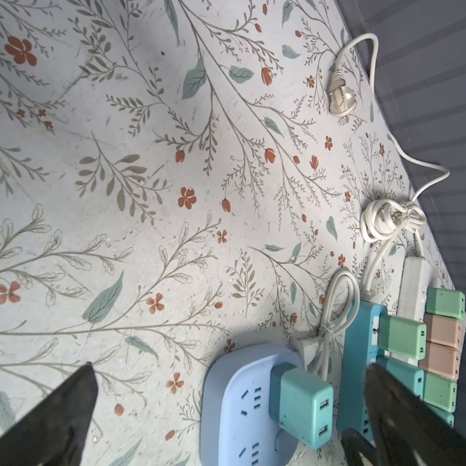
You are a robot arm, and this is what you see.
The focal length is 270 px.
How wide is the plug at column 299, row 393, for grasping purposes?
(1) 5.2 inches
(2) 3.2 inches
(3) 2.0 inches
(3)
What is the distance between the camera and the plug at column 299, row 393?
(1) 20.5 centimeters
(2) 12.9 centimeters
(1)
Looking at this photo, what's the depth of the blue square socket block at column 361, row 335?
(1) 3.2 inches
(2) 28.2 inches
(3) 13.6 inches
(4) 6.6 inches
(3)
